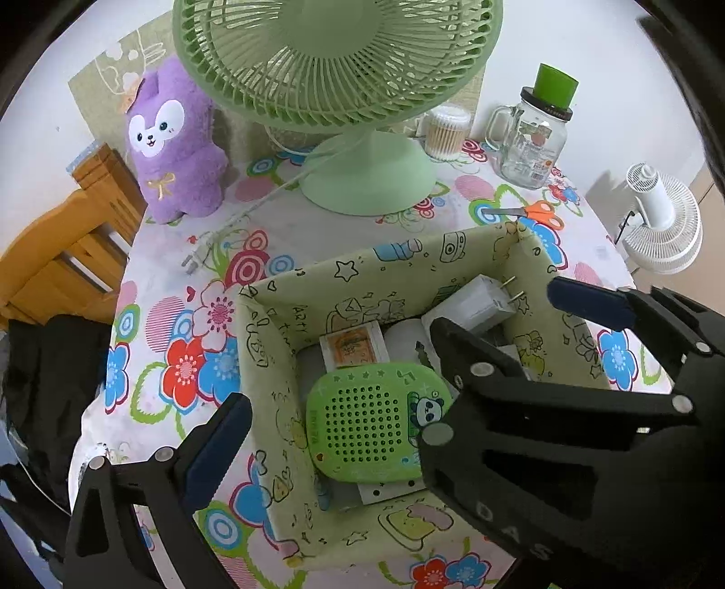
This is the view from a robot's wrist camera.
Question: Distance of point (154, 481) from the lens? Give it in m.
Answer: 0.054 m

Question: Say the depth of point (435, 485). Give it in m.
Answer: 0.059 m

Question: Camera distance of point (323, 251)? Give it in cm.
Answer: 27.7 cm

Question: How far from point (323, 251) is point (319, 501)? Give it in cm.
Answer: 22.5 cm

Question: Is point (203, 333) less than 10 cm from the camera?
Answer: no

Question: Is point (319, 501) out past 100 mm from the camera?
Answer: yes

